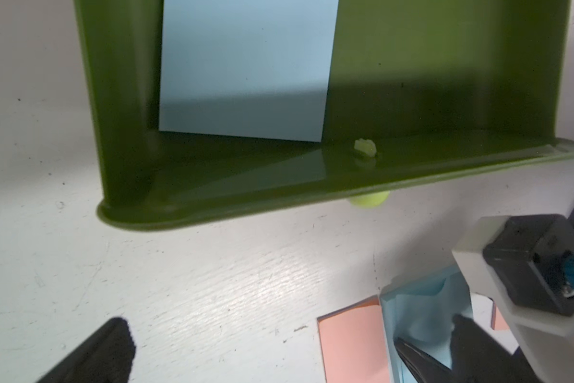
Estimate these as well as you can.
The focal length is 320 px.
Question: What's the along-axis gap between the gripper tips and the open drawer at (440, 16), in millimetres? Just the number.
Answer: 116

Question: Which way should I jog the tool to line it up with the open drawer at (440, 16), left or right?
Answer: right

